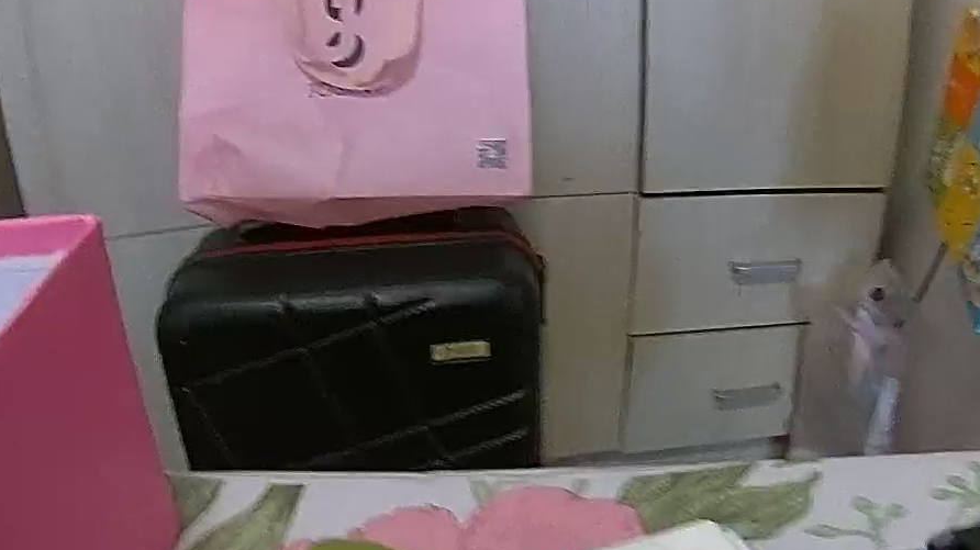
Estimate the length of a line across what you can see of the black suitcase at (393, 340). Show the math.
Real size ≈ 34.3 cm
Edge pixels: (160, 346), (540, 337)
Size in pixels = sqrt((540 - 160)^2 + (346 - 337)^2) = 380 px
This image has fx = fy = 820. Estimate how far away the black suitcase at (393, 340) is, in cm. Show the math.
Depth = focal length * real size / size in pixels = 820 * 34.3 / 380 = 74.0 cm
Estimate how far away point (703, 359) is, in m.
1.029
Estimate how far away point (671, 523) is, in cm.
25.4
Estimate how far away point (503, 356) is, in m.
0.726
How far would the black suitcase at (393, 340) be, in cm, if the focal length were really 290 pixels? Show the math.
Depth = focal length * real size / size in pixels = 290 * 34.3 / 380 = 26.2 cm
